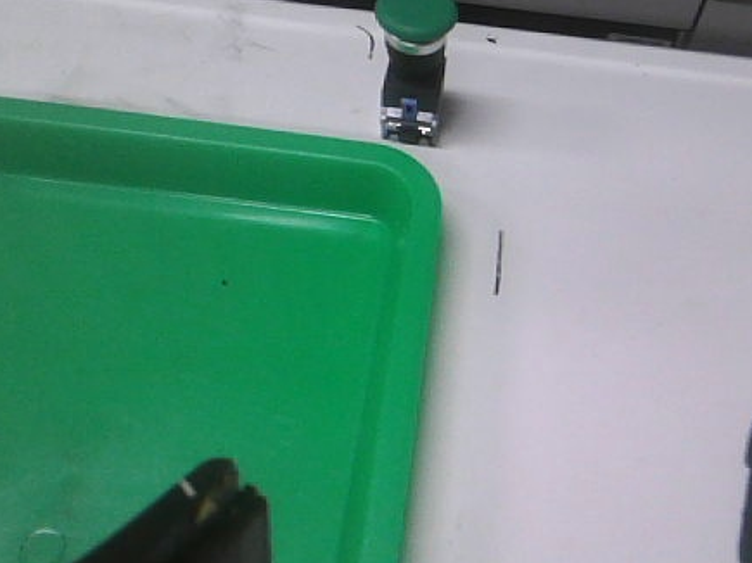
The green tray located at column 166, row 294 is where the green button has to end up. Which way does it move, left or right?
Answer:
left
relative to the green tray located at column 166, row 294, is the green button down or up in the photo
Answer:
up
Moving forward 20 cm, would the gripper's fingertips stop short of the green button?
Answer:
yes
